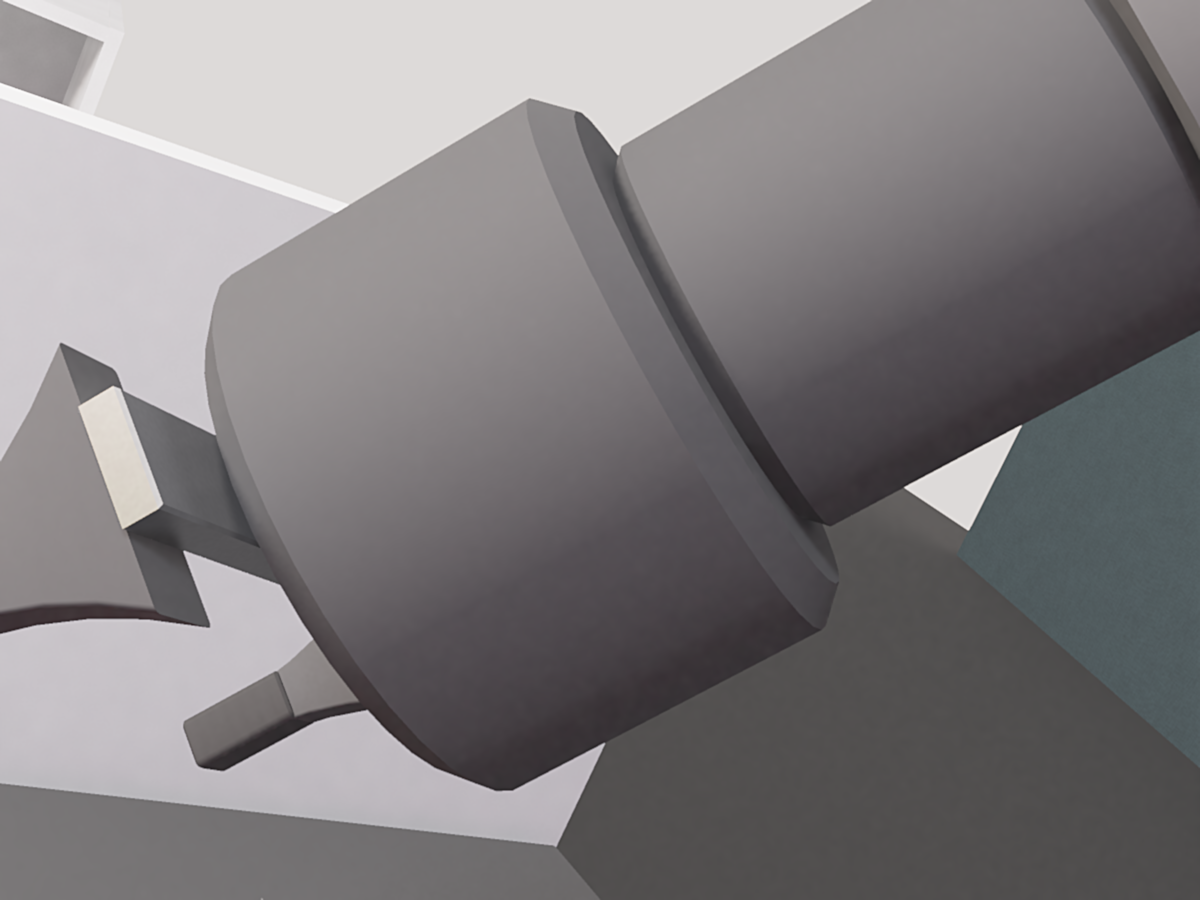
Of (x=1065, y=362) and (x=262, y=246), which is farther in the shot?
(x=262, y=246)

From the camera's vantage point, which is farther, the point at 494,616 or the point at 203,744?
the point at 203,744

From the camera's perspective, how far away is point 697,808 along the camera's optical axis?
98.76 inches

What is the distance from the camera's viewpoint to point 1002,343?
0.233 metres

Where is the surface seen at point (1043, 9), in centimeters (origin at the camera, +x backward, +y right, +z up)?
(-22.8, 5.4, 5.4)

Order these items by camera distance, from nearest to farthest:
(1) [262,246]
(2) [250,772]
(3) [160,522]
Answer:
(3) [160,522] → (1) [262,246] → (2) [250,772]

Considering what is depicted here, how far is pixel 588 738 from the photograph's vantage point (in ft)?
0.830

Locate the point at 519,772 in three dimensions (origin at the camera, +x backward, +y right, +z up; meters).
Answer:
(-0.254, -0.011, -0.044)

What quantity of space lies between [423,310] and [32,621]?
6.1 centimetres

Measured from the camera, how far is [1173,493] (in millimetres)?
4355

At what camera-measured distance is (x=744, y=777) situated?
8.865ft

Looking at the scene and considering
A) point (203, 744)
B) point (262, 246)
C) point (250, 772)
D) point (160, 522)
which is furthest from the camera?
point (250, 772)

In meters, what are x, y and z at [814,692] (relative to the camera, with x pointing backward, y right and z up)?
(-3.264, 0.374, -0.423)

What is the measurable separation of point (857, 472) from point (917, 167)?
41mm

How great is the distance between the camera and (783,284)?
0.231m

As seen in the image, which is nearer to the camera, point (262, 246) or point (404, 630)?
point (404, 630)

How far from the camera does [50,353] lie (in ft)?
1.485

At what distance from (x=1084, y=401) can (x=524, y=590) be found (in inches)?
186.61

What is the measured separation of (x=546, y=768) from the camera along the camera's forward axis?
25.9 centimetres

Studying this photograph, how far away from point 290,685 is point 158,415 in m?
0.103

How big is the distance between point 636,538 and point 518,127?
0.057 m

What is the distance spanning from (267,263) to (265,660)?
0.283 m

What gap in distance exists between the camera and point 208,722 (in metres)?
0.323
